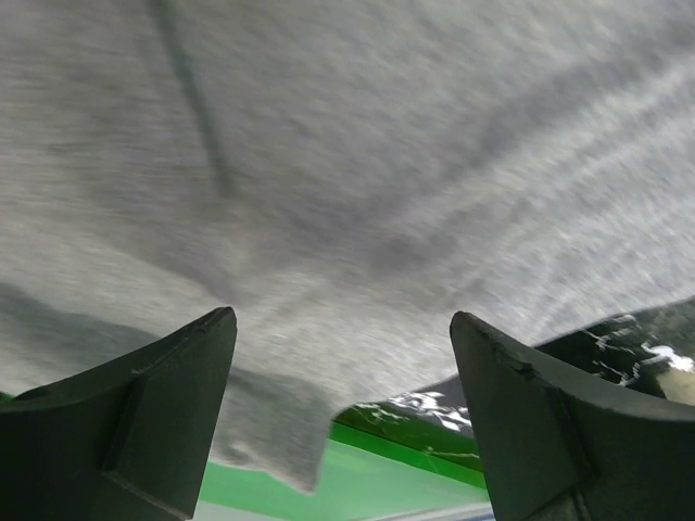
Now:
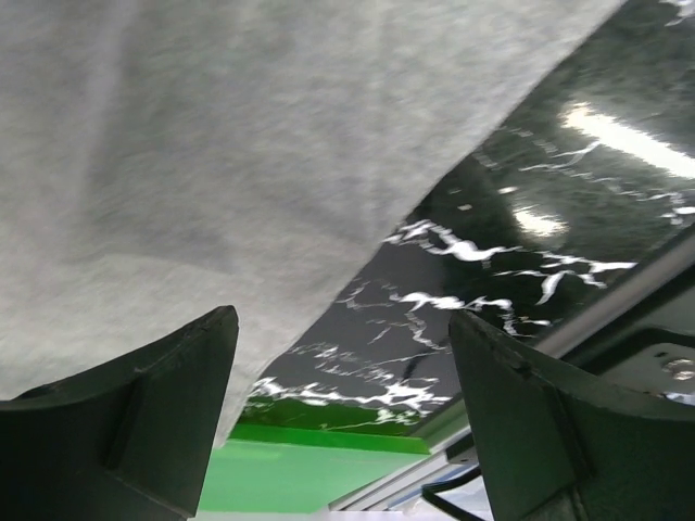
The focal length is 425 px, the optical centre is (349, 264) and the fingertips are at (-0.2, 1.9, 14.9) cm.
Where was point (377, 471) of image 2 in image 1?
[452, 501]
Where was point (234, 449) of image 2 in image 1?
[345, 457]
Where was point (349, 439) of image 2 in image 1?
[444, 466]
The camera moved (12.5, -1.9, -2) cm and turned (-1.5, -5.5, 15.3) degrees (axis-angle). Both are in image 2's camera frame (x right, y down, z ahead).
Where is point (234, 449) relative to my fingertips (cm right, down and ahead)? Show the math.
In image 1: (345, 457)
Lens distortion: small
Corrected for the turn = (345, 457) rotated by (1.5, 5.5, -15.3) degrees = (435, 434)
Disparity in x = 435 − 234 = 201 px
Pixels from centre = 435 − 349 = 86 px
Depth = (focal length × move right − pixels from centre × move ahead) ÷ disparity = (425 × 12.5 − 86 × (-2)) ÷ 201 = (5312.5 − (-172)) ÷ 201 = 5484.5 ÷ 201 = 27.3 cm
Right of the camera ≈ -7.5 cm
Down from the camera ≈ 12.0 cm
From the fingertips = (right, down, depth) − fingertips = (-7.5, 12.0, 27.3) − (-0.2, 1.9, 14.9) = (-7.3, 10.1, 12.4) cm
Would closing now pinch that exact spot? no
